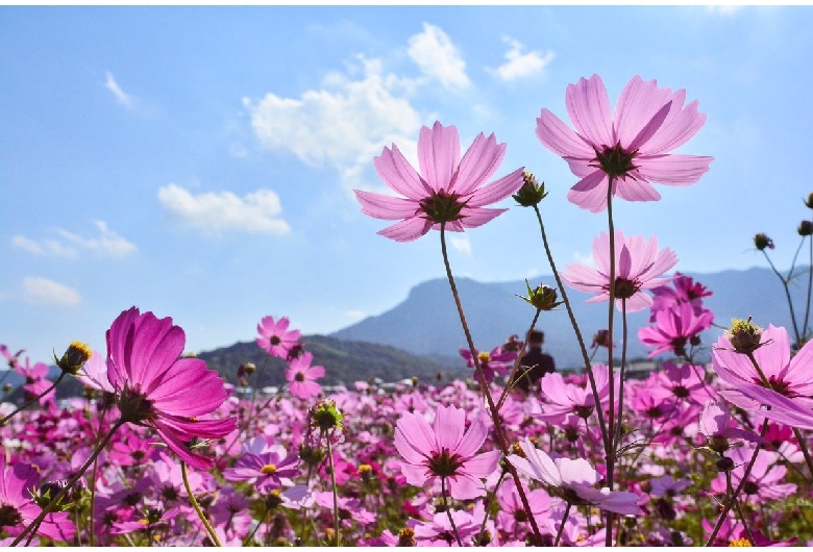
> Please estimate the real-world length of the magenta cosmos flower at (624, 140), taking its longest visible dimension.
a: 7.6 cm
b: 4.2 cm
c: 13.8 cm
a
> I want to know how far the magenta cosmos flower at (624, 140) is from the camera.
a: 16.3 cm
b: 30.7 cm
c: 57.9 cm
b
